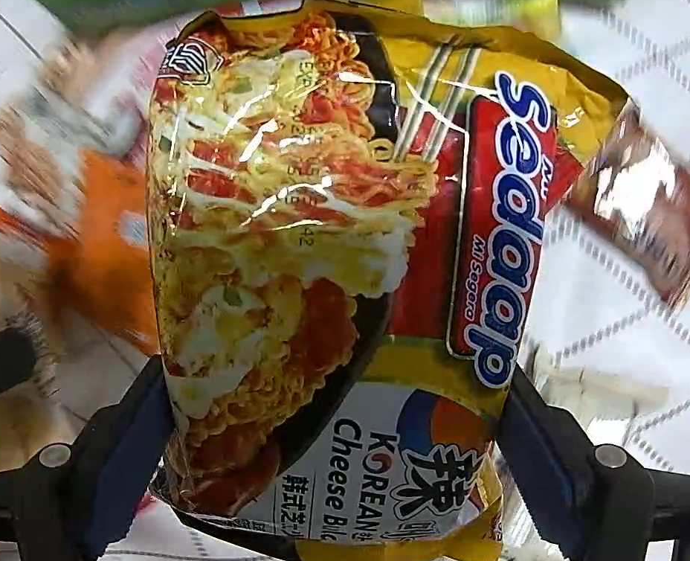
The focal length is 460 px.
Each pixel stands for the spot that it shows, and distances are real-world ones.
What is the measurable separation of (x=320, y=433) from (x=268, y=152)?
5.8 centimetres

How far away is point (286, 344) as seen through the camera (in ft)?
0.292

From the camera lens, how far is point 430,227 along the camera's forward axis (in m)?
0.085

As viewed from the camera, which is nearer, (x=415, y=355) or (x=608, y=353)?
(x=415, y=355)

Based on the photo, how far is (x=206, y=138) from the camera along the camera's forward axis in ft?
0.269

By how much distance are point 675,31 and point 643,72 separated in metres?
0.038

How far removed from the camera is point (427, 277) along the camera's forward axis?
87mm

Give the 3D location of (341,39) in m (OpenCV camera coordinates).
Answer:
(0.000, -0.050, 0.087)

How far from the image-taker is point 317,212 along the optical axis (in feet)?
0.274

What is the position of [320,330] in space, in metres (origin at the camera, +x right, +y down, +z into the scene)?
(-0.005, 0.010, 0.088)

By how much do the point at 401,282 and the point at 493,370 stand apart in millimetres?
29

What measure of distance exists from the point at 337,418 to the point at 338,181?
48 mm

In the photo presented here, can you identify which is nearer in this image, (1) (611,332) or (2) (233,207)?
(2) (233,207)

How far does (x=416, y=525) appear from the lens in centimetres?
10.2

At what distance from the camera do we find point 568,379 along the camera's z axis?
0.558 ft

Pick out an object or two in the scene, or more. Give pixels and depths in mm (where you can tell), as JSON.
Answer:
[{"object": "pale wrapped bar", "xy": [595, 389], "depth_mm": 167}, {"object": "orange foil packet", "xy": [105, 248]}, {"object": "brown glossy sachet", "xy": [655, 210], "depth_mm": 164}]

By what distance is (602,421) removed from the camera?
0.544ft
